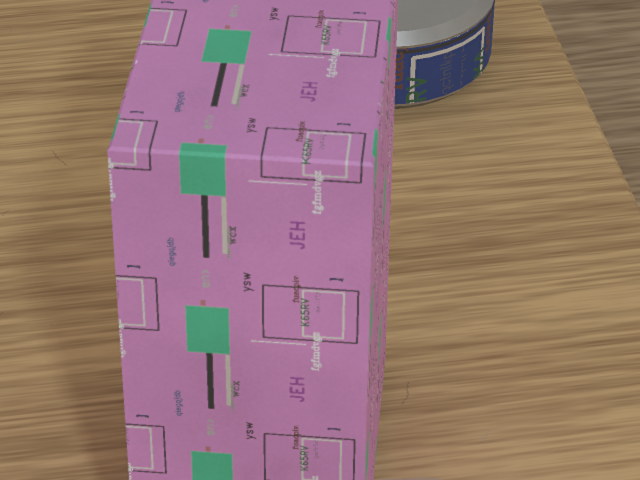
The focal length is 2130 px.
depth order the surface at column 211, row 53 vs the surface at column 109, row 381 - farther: The surface at column 109, row 381
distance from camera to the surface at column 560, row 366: 27.5 inches
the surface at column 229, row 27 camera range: 22.2 inches
